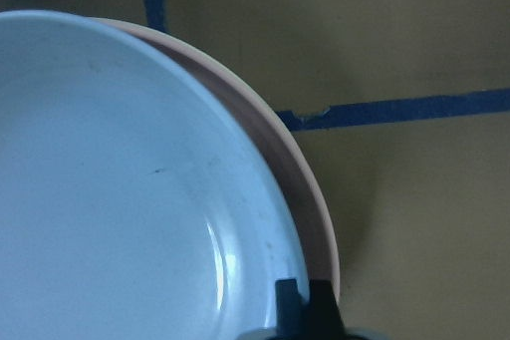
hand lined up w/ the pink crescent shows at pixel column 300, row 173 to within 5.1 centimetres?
Yes
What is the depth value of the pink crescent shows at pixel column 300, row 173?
19.6 centimetres
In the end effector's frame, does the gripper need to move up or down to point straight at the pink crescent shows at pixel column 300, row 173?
Up
